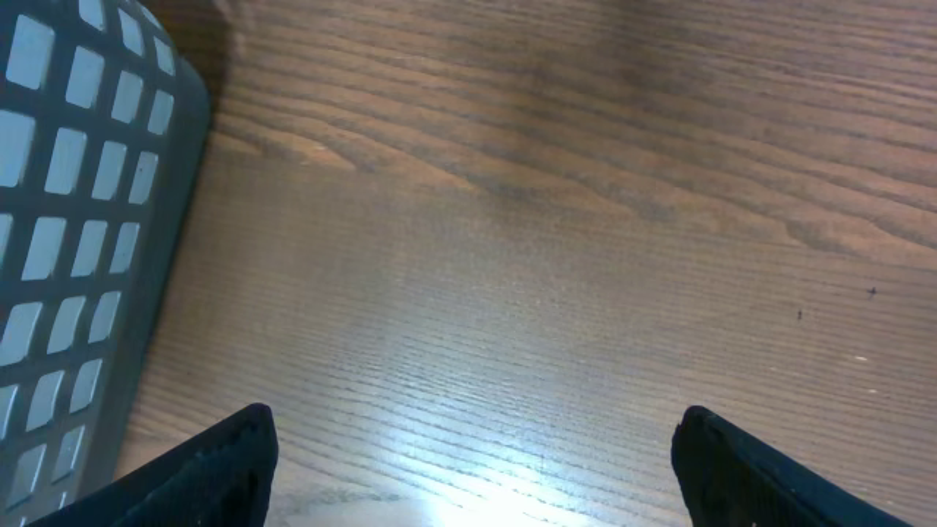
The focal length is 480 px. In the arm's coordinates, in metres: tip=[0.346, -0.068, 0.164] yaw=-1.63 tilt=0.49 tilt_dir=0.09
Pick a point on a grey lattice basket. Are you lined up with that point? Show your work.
Grey lattice basket: at (103, 92)
Where the gripper would land: (495, 332)
Gap right in the picture: about -0.164 m
Gap up in the picture: about 0.108 m
Picture right, in the arm's axes = (cos(yaw), sin(yaw)) = (cos(-1.63), sin(-1.63)) = (-0.059, -0.998)
Picture up, in the arm's axes = (-sin(yaw), cos(yaw)) = (0.998, -0.059)
Move = gap right * picture right + gap up * picture up = -0.164 * (-0.059, -0.998) + 0.108 * (0.998, -0.059) = (0.117, 0.157) m
Goal = tip + move = (0.346, -0.068) + (0.117, 0.157) = (0.463, 0.089) m
Length of the move = sqrt(0.117^2 + 0.157^2) = 0.196 m
Lined up (within 0.02 m)? 0.196 >= 0.02, so no
